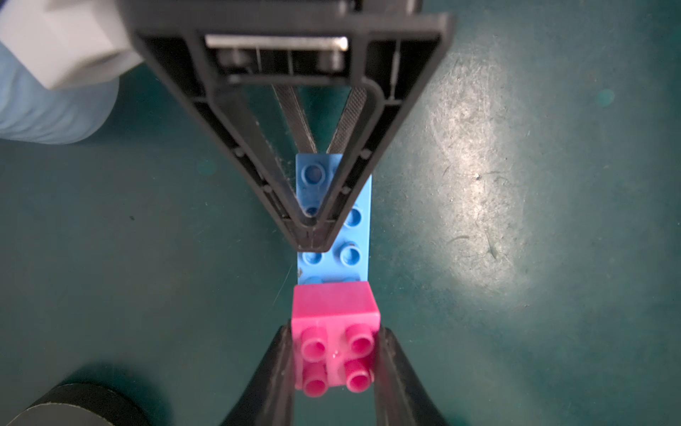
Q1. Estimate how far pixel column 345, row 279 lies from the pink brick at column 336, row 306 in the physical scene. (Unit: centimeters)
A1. Estimated: 1.7 centimeters.

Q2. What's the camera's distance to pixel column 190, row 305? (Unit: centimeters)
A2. Depth: 19.2 centimeters.

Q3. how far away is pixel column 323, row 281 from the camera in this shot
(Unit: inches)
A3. Roughly 4.1 inches.

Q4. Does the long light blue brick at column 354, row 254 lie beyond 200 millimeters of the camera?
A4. No

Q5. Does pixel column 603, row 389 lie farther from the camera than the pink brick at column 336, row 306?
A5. Yes

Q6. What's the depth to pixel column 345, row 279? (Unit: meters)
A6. Depth: 0.103 meters.

